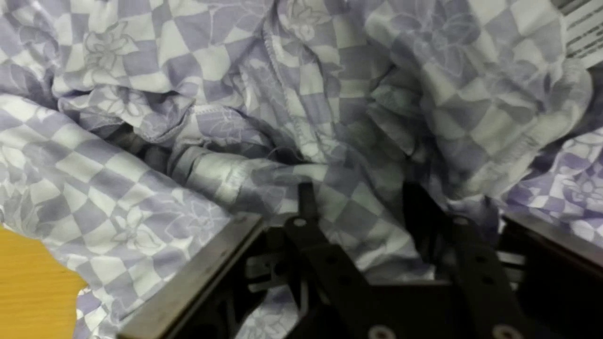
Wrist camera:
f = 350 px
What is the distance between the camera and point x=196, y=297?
About 8.8 cm
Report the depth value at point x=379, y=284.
About 9.7 cm
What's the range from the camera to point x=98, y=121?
About 16.7 cm
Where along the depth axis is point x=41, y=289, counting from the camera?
About 23.7 cm
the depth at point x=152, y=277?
About 15.4 cm
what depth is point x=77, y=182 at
About 15.6 cm
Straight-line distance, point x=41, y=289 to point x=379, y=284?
About 25.0 cm
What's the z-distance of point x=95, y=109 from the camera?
About 15.8 cm
